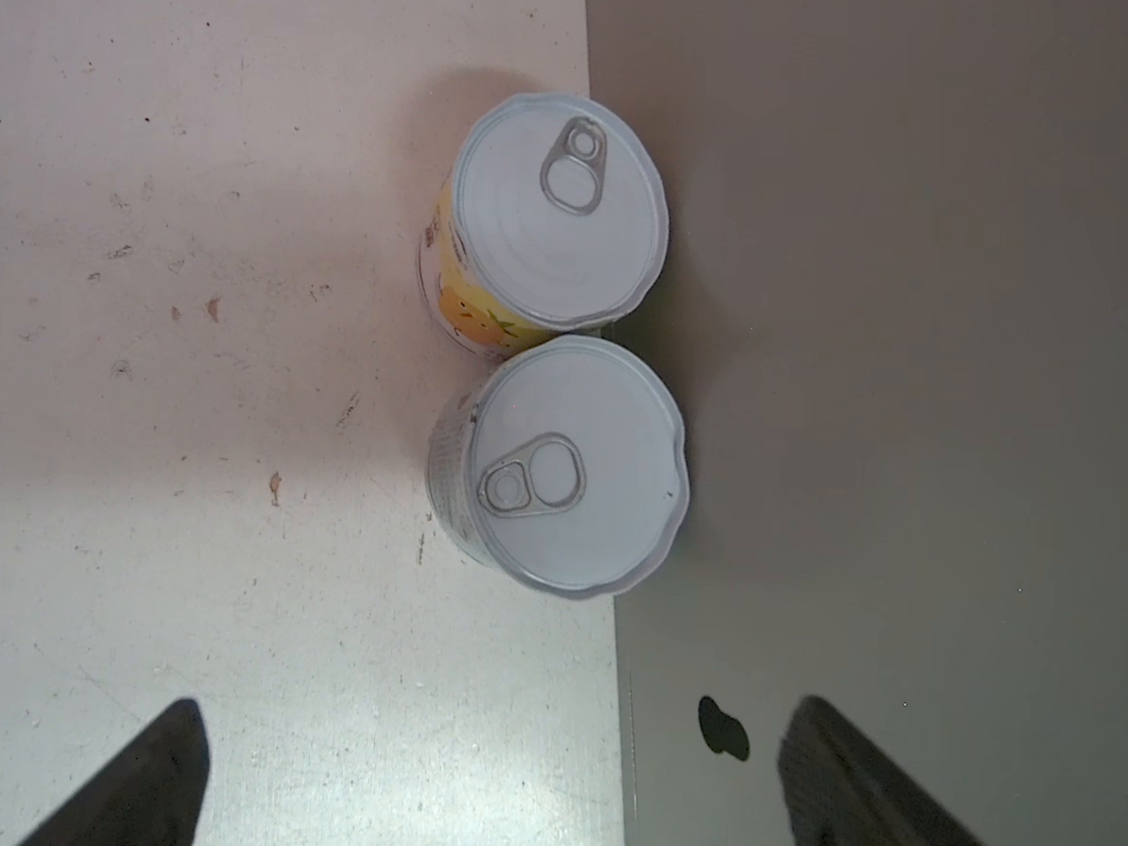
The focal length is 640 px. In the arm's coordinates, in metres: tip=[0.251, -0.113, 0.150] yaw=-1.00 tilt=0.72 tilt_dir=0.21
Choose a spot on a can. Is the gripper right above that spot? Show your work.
Can: at (545, 238)
Where the gripper would land: (369, 613)
Offset right in the image ≈ 0.044 m
Offset up in the image ≈ 0.112 m
Image right, in the arm's axes = (cos(yaw), sin(yaw)) = (cos(-1.00), sin(-1.00)) = (0.540, -0.841)
Image up, in the arm's axes = (-sin(yaw), cos(yaw)) = (0.841, 0.540)
Move = offset right · image right + offset up · image up = 0.044 · (0.540, -0.841) + 0.112 · (0.841, 0.540) = (0.118, 0.023) m
New position = tip + move = (0.251, -0.113) + (0.118, 0.023) = (0.369, -0.090) m
Distance to move = √(0.118² + 0.023²) = 0.120 m
Lined up (within 0.02 m)? 0.120 ≥ 0.02, so no
